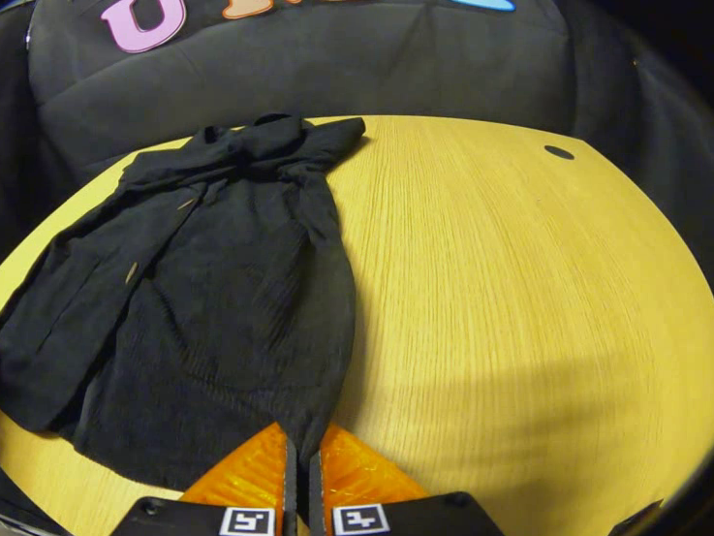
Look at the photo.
measured depth of the spot at (x=269, y=76)	57.9 centimeters.
measured depth of the spot at (x=191, y=124)	66.9 centimeters.
measured depth of the spot at (x=485, y=436)	14.3 centimeters.
measured depth of the spot at (x=57, y=148)	67.2 centimeters.
